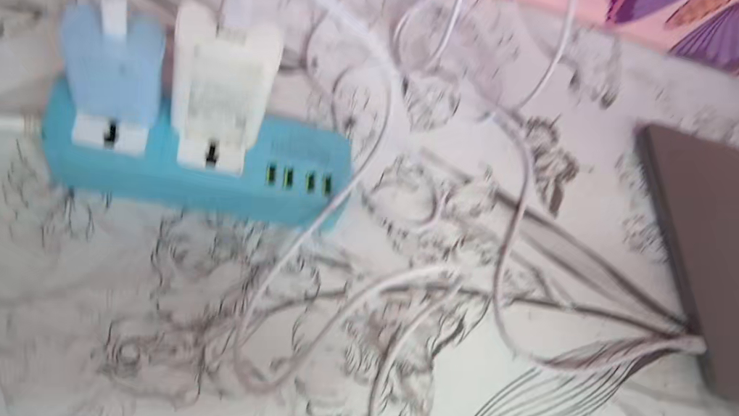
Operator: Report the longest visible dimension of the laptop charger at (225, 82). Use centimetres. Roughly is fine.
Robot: 7 centimetres.
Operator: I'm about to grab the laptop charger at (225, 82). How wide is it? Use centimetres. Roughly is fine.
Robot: My estimate is 4 centimetres.
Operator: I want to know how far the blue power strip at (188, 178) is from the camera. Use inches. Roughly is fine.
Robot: The camera is 10 inches from the blue power strip at (188, 178).
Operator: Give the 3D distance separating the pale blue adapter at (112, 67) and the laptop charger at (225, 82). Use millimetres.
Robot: I get 49 millimetres.
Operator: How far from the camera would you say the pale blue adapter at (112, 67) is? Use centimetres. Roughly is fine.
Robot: I'd estimate 22 centimetres.
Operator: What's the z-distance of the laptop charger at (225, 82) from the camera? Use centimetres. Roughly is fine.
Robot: The depth is 22 centimetres.
